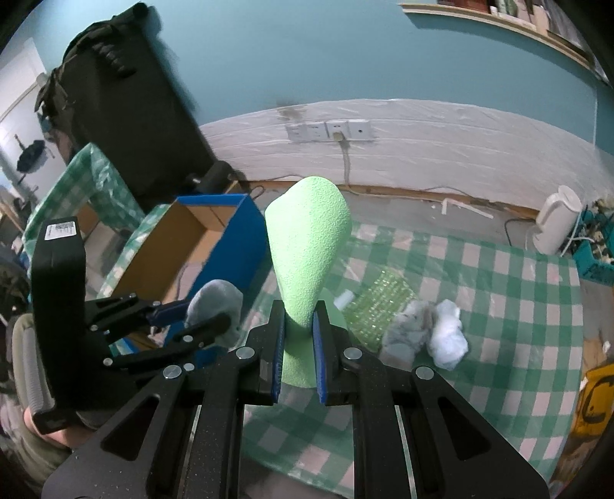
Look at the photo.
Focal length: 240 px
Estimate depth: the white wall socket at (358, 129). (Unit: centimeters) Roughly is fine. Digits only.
74
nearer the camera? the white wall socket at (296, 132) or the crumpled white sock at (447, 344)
crumpled white sock
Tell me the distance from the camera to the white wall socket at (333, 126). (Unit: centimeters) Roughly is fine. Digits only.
78
